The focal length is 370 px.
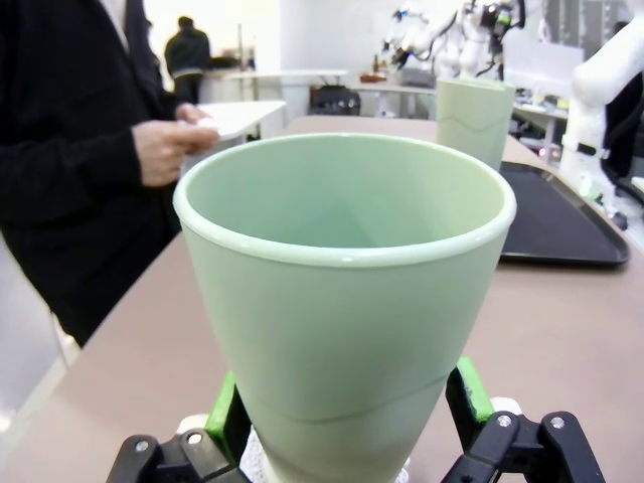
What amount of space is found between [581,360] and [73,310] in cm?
63.1

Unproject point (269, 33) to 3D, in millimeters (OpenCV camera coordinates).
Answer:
(-539, -2214, 3343)

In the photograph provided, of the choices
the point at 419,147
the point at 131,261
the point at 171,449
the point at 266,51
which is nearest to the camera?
the point at 171,449

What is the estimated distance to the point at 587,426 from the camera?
173 mm

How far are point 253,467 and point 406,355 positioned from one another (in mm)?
149

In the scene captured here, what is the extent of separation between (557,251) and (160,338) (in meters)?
0.410

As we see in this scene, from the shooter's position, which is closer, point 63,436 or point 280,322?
point 280,322

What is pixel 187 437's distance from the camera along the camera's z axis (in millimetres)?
89

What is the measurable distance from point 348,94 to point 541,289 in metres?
3.130

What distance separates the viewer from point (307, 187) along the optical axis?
0.121m

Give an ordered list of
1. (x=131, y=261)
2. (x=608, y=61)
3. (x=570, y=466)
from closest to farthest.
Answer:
(x=570, y=466), (x=131, y=261), (x=608, y=61)

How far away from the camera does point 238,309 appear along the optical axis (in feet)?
0.219

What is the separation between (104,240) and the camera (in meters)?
0.454

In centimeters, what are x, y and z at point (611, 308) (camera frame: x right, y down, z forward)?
(27.8, 5.8, 27.0)

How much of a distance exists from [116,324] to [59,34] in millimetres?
395

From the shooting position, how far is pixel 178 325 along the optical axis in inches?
10.60

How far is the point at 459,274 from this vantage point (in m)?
0.061

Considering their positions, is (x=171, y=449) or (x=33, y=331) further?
(x=33, y=331)

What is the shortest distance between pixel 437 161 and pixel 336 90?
135.51 inches

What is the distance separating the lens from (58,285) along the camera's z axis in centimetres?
44.0

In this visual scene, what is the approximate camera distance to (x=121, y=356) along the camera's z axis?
0.775ft

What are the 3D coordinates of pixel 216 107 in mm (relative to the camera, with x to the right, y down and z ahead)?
(-399, -536, 1300)

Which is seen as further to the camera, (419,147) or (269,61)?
(269,61)
